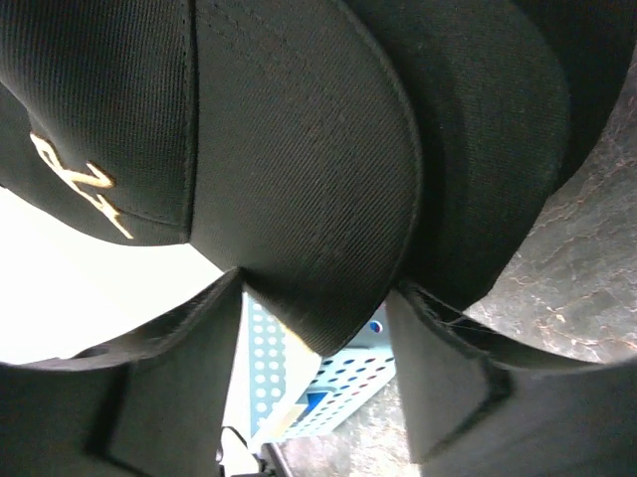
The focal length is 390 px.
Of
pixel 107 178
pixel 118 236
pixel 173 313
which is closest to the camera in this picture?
pixel 173 313

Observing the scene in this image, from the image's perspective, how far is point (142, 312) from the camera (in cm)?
73.6

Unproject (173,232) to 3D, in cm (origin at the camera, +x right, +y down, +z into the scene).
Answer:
(-5.5, -0.3, 14.7)

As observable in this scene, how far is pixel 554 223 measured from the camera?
18.6 centimetres

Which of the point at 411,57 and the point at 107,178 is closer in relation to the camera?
the point at 411,57

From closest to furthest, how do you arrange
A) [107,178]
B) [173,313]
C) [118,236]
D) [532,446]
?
[532,446], [173,313], [107,178], [118,236]

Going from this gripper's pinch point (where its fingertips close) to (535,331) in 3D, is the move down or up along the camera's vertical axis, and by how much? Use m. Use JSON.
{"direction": "down", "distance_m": 0.028}

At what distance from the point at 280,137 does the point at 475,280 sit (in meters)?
0.074

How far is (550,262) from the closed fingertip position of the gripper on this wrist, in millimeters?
119

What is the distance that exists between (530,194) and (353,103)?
0.179 feet

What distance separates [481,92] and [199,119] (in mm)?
81

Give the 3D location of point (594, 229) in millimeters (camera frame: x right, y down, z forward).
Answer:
(120, -5, 167)

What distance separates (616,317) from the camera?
0.154 m

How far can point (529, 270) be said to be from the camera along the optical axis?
0.196 metres

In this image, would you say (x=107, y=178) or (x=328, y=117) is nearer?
(x=328, y=117)

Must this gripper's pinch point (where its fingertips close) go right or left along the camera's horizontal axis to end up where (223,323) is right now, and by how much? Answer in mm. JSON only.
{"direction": "left", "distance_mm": 26}

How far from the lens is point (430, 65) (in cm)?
10.1

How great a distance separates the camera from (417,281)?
0.406ft

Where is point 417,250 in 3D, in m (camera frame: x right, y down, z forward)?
(0.030, 0.003, 0.119)

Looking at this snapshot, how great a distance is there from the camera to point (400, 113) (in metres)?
0.100

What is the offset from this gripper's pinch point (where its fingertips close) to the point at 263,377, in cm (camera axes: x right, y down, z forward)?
(-5.7, 12.9, 26.2)

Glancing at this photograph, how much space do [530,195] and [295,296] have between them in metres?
0.078

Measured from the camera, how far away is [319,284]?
12.6 centimetres

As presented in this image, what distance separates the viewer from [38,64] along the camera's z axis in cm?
10.5

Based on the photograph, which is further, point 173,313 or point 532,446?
point 173,313

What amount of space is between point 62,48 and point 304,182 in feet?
0.246
